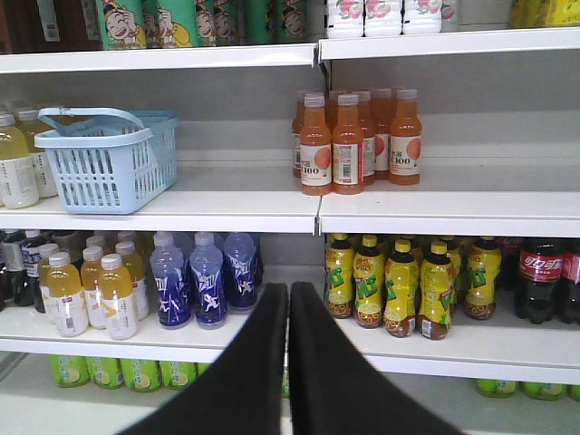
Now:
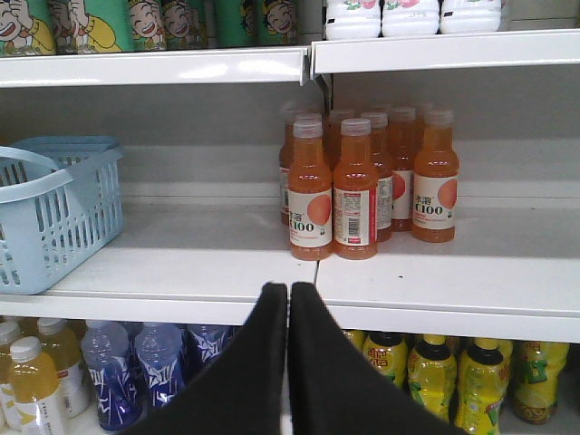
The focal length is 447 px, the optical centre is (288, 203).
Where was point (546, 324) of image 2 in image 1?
[471, 224]
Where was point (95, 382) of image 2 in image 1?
[159, 288]
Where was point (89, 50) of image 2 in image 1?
[172, 45]
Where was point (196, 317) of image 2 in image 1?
[239, 228]
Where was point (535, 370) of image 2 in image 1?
[477, 276]
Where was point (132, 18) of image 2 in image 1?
[197, 24]
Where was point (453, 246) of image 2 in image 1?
[418, 187]
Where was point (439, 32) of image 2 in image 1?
[402, 33]
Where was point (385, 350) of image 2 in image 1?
[369, 259]
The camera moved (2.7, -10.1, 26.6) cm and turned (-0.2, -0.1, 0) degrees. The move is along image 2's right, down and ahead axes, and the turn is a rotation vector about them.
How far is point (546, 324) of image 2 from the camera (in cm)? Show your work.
Match in image 1: (471, 224)
Lens distortion: small
Corrected for the turn = (471, 224) rotated by (0.2, 0.1, 0) degrees = (472, 222)
Disparity in y = 222 - 324 = -102 px
Pixels from centre = 222 - 203 = 19 px
Depth = (focal length · move down - pixels from centre · move ahead) / disparity = (447 · (-10.1) - 19 · 26.6) / (-102) = (-4514.7 - 505.4) / (-102) = -5020.1 / (-102) = 49.2 cm
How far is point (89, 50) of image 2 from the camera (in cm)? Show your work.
Match in image 1: (172, 45)
Lens distortion: small
Corrected for the turn = (172, 45) rotated by (0.2, 0.1, 0) degrees = (173, 43)
Disparity in x = 173 - 89 = 84 px
Pixels from centre = 173 - 288 = -115 px
Depth = (focal length · move right - pixels from centre · move ahead) / disparity = (447 · 2.7 - (-115) · 26.6) / 84 = (1206.9 - (-3059)) / 84 = 4265.9 / 84 = 50.8 cm
